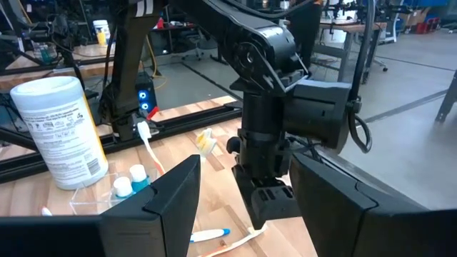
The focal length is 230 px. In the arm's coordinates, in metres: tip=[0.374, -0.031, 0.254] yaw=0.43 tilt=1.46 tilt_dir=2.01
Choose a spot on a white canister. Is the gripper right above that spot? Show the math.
White canister: pixel (61, 132)
Spot straight below the gripper: below the image
Error right in the image ≈ -0.323 m
Error up in the image ≈ 0.278 m
Image right, in the arm's axes = (cos(yaw), sin(yaw)) = (cos(0.43), sin(0.43)) = (0.909, 0.417)
Image up, in the arm's axes = (-sin(yaw), cos(yaw)) = (-0.417, 0.909)
Move = error right × image right + error up × image up = -0.323 × (0.909, 0.417) + 0.278 × (-0.417, 0.909) = (-0.410, 0.118) m
Target = tip + move = (0.374, -0.031) + (-0.410, 0.118) = (-0.036, 0.087) m
Distance to move = √((-0.410)² + 0.118²) = 0.427 m
Lined up (within 0.02 m)? 0.427 ≥ 0.02, so no
